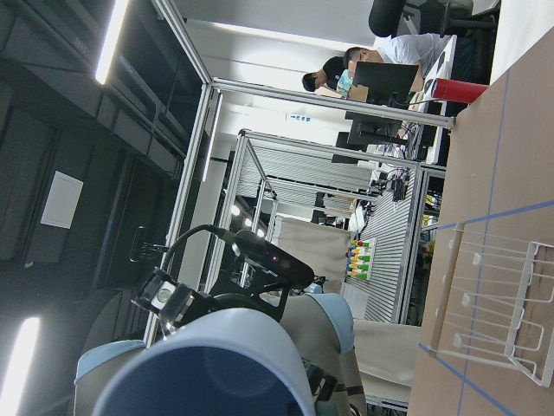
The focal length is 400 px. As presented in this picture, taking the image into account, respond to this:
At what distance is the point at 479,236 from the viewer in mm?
1041

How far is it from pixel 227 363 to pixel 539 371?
689mm

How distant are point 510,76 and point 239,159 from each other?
1.44 meters

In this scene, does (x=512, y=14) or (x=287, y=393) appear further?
(x=512, y=14)

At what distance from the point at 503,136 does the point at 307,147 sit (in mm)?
1234

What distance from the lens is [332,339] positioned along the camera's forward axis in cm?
55.3

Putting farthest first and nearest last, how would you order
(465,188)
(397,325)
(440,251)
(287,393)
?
1. (397,325)
2. (440,251)
3. (465,188)
4. (287,393)

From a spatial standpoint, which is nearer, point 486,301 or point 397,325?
point 486,301

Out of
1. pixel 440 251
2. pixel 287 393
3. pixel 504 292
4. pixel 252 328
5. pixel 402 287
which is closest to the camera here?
pixel 252 328

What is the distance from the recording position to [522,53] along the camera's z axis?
118.7 cm

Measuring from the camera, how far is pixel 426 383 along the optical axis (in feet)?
3.96

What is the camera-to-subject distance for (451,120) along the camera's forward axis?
1.42 meters

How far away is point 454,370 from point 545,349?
40.0cm

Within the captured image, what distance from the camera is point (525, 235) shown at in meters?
0.81

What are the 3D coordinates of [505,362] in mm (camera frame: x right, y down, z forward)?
(450, 308, 785)

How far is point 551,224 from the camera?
0.73m

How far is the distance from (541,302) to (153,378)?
2.500 ft

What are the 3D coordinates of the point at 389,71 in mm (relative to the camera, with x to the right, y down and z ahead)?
(607, -727, 2150)

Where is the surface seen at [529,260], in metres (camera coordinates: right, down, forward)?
(0.484, 0.103, 0.764)

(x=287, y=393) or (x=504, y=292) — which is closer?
(x=287, y=393)

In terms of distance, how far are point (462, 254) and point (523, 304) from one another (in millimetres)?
367

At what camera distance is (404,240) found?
1.99 metres

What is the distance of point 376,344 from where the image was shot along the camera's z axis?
5.659 feet
